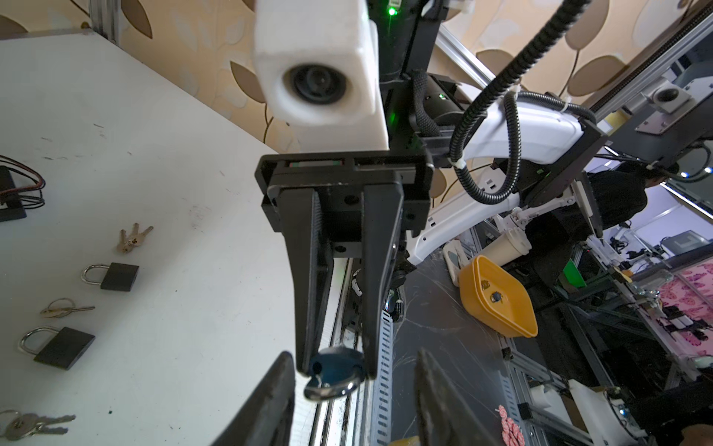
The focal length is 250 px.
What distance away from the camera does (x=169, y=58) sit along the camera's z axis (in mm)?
628

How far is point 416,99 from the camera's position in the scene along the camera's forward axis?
198mm

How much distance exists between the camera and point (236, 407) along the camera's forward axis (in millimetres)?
309

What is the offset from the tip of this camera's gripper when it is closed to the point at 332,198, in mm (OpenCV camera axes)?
(-12, -63, 37)

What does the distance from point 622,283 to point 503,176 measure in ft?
9.786

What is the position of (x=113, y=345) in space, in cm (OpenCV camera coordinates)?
(-27.6, 13.0, 28.2)

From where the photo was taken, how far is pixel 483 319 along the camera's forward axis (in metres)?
0.687

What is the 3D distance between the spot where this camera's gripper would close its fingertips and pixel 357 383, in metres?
0.012

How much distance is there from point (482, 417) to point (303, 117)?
650 millimetres

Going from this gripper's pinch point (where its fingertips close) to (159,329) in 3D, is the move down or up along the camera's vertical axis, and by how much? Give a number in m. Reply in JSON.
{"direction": "down", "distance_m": 0.074}

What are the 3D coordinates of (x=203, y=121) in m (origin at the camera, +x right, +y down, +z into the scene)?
(-0.352, -0.219, 0.571)

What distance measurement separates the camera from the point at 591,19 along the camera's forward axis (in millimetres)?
479

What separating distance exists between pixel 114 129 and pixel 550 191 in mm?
723

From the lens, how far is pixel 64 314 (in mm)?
273

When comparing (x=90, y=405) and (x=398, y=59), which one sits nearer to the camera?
(x=398, y=59)

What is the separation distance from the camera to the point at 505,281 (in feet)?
2.551

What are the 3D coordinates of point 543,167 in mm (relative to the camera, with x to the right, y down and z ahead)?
(261, -73, 345)

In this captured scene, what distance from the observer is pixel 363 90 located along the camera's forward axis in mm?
85

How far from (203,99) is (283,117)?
75.3cm

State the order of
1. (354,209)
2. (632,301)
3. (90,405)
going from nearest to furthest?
(354,209)
(90,405)
(632,301)

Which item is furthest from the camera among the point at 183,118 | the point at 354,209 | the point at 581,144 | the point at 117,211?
the point at 183,118

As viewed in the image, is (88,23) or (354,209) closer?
(354,209)

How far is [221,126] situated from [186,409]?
537 millimetres

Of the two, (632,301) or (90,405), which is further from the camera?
(632,301)

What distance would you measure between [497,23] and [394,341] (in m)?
0.635

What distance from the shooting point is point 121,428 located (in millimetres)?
250

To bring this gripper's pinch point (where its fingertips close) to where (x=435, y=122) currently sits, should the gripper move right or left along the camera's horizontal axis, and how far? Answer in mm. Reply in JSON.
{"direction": "right", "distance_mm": 68}
